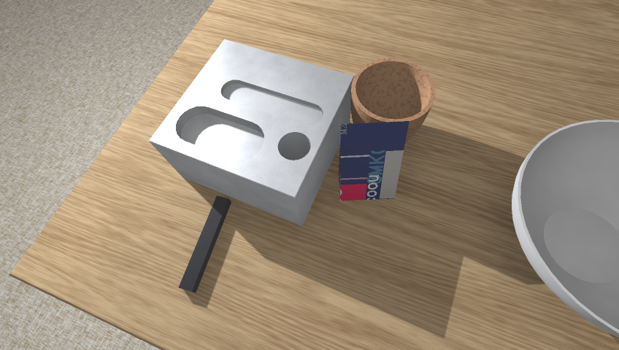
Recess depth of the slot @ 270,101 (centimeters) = 0.5
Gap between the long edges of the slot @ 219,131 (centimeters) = 3.7
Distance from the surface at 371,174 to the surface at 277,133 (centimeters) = 9.1
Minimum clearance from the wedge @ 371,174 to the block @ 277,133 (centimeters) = 1.1
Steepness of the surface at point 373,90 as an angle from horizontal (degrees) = 81
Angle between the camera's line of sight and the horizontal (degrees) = 64
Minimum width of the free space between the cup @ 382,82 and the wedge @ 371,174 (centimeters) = 0.9
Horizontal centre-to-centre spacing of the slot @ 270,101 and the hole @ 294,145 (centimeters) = 5.0
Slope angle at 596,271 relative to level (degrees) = 0
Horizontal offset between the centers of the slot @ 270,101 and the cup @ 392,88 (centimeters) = 10.6
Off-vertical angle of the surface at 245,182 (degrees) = 0
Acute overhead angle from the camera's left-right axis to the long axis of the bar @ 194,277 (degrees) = 75
